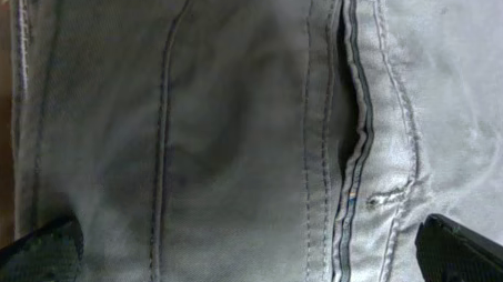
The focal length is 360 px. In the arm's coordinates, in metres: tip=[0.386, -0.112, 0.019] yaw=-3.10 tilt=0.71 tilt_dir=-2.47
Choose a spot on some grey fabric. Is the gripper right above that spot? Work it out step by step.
Grey fabric: at (309, 72)
Going straight down, the gripper lands at: (204, 210)
Gap right in the picture ≈ 0.047 m
Gap up in the picture ≈ 0.045 m
Picture right, in the arm's axes = (cos(yaw), sin(yaw)) = (cos(-3.10), sin(-3.10)) = (-0.999, -0.042)
Picture up, in the arm's axes = (-sin(yaw), cos(yaw)) = (0.042, -0.999)
Move = gap right * picture right + gap up * picture up = 0.047 * (-0.999, -0.042) + 0.045 * (0.042, -0.999) = (-0.045, -0.047) m
New position = tip + move = (0.386, -0.112) + (-0.045, -0.047) = (0.341, -0.159) m
Length of the move = sqrt((-0.045)^2 + (-0.047)^2) = 0.065 m
Lined up (within 0.02 m)? 0.065 >= 0.02, so no
